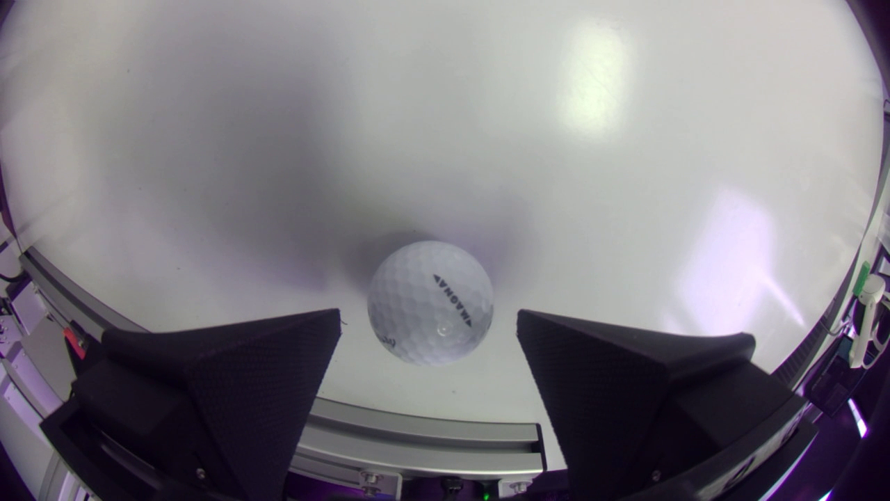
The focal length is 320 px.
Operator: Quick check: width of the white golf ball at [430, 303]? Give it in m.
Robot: 0.041 meters
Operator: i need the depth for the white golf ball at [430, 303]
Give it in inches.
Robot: 3.6 inches
